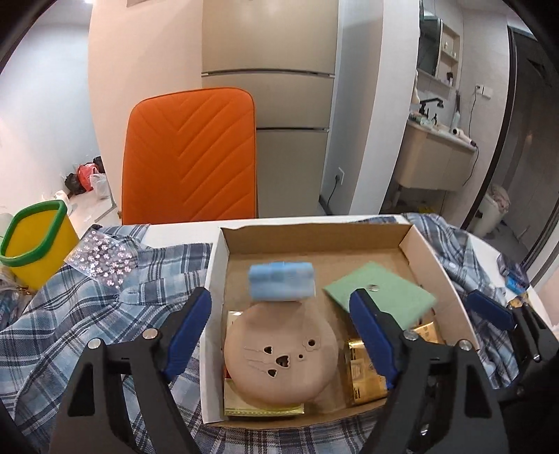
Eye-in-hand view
- range to the point at (324, 308): 196 millimeters
- nearer of the point at (259, 66) and the point at (274, 337): The point at (274, 337)
- the point at (418, 350) range from camera: 61 millimeters
